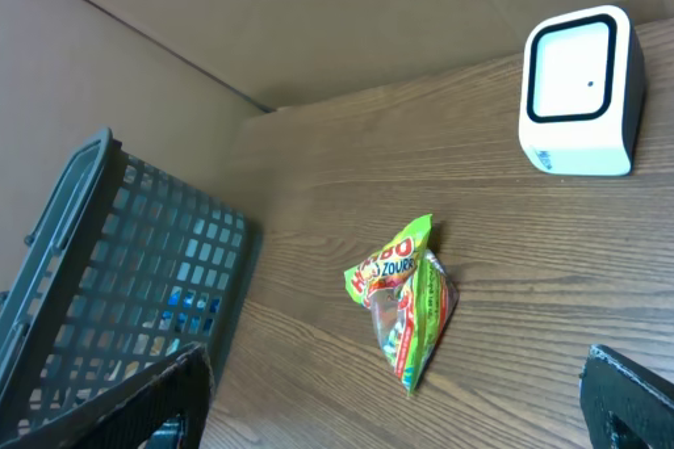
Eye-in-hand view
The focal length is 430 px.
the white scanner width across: 10 centimeters.
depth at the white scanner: 35 centimeters.
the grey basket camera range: 57 centimeters.
